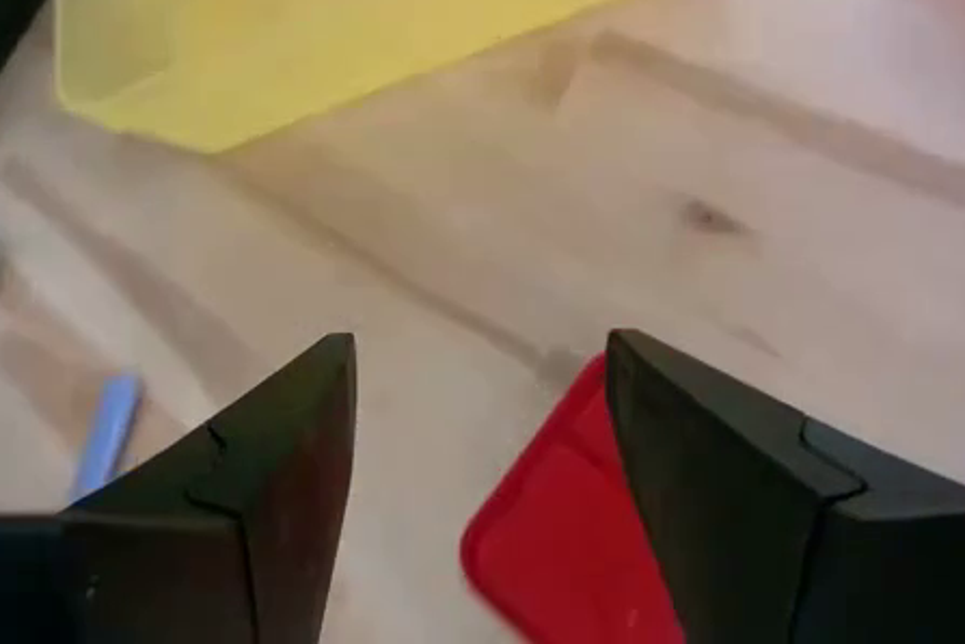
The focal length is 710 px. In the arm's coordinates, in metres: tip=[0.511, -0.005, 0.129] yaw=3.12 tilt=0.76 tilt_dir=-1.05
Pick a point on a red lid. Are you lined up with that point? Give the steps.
Red lid: at (573, 517)
Going straight down, the gripper lands at: (583, 392)
Gap right in the picture ≈ -0.002 m
Gap up in the picture ≈ -0.026 m
Picture right, in the arm's axes = (cos(yaw), sin(yaw)) = (cos(3.12), sin(3.12)) = (-1.000, 0.022)
Picture up, in the arm's axes = (-sin(yaw), cos(yaw)) = (-0.022, -1.000)
Move = gap right * picture right + gap up * picture up = -0.002 * (-1.000, 0.022) + (-0.026) * (-0.022, -1.000) = (0.003, 0.026) m
Target = tip + move = (0.511, -0.005) + (0.003, 0.026) = (0.514, 0.021) m
Distance to move = sqrt(0.003^2 + 0.026^2) = 0.026 m
Lined up (within 0.02 m)? 0.026 >= 0.02, so no
